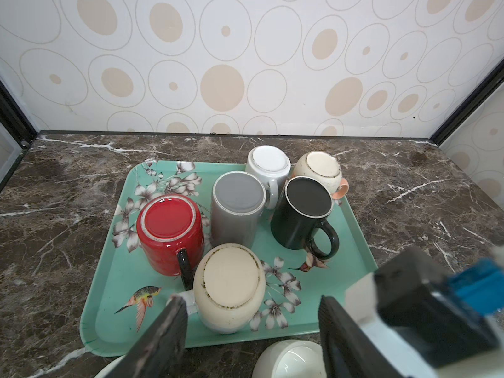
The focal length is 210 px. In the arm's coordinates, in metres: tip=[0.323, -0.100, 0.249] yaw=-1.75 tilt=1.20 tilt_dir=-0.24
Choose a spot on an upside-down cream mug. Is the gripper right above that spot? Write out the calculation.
Upside-down cream mug: at (229, 284)
Going straight down, the gripper lands at: (221, 364)
Error right in the image ~ -0.002 m
Error up in the image ~ 0.060 m
Image right, in the arm's axes = (cos(yaw), sin(yaw)) = (cos(-1.75), sin(-1.75)) = (-0.178, -0.984)
Image up, in the arm's axes = (-sin(yaw), cos(yaw)) = (0.984, -0.178)
Move = error right * image right + error up * image up = -0.002 * (-0.178, -0.984) + 0.060 * (0.984, -0.178) = (0.059, -0.009) m
New position = tip + move = (0.323, -0.100) + (0.059, -0.009) = (0.382, -0.109) m
Distance to move = sqrt(0.059**2 + (-0.009)**2) = 0.060 m
Lined up (within 0.02 m)? 0.060 >= 0.02, so no
